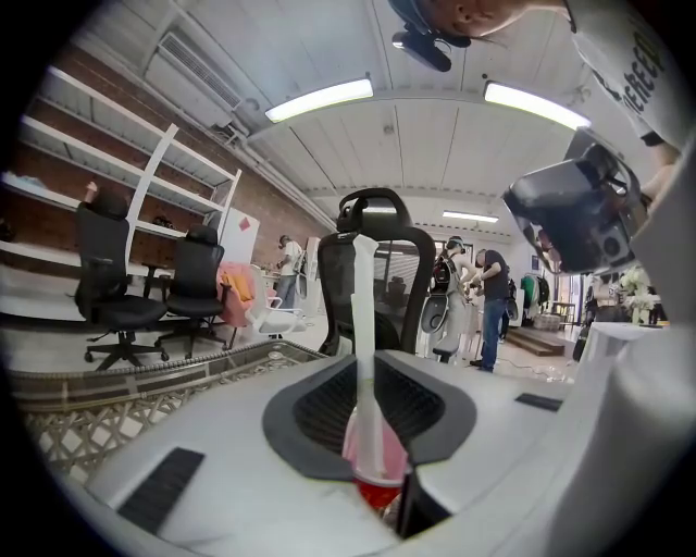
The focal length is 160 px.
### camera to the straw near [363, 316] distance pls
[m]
0.110

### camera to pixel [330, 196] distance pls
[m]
2.869

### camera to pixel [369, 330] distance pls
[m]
0.107

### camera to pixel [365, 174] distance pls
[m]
2.358

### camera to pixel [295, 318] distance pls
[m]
1.298

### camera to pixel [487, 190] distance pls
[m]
2.071

